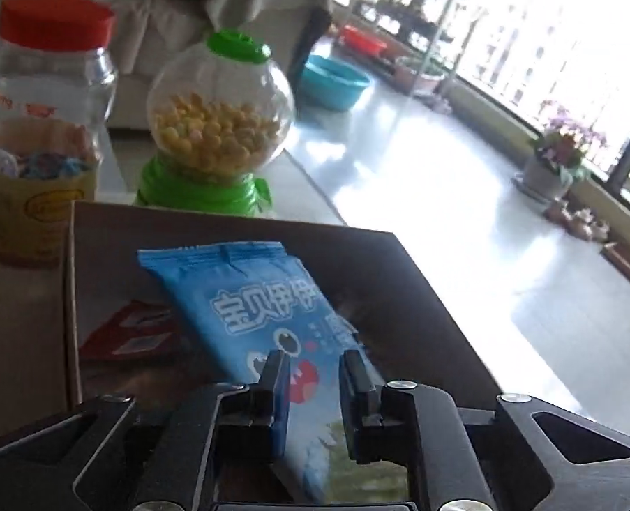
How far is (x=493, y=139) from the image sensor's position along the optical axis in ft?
9.32

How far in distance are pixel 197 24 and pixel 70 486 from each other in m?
1.42

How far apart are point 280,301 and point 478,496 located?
0.523 ft

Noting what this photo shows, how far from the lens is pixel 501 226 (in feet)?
6.56

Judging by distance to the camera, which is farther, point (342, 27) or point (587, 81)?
point (342, 27)

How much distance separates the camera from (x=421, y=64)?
306.1cm

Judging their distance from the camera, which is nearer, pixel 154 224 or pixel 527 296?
pixel 154 224

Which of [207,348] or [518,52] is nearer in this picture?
[207,348]

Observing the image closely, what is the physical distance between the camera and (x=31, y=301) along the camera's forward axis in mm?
253

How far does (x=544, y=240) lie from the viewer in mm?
2049

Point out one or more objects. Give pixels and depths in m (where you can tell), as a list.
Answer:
- red packet (131, 334)
- open cardboard box (428, 293): 0.292 m
- blue snack packet (239, 312): 0.198 m

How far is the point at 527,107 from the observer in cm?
272.4

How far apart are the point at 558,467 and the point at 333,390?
0.456ft

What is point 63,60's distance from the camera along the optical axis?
22.2cm

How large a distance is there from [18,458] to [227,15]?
1.43 meters

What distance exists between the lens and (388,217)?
5.515 ft

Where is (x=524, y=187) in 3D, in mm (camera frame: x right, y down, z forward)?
(1032, -331, 2408)

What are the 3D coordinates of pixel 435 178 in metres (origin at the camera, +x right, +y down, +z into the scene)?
(0.507, -0.323, 2.132)
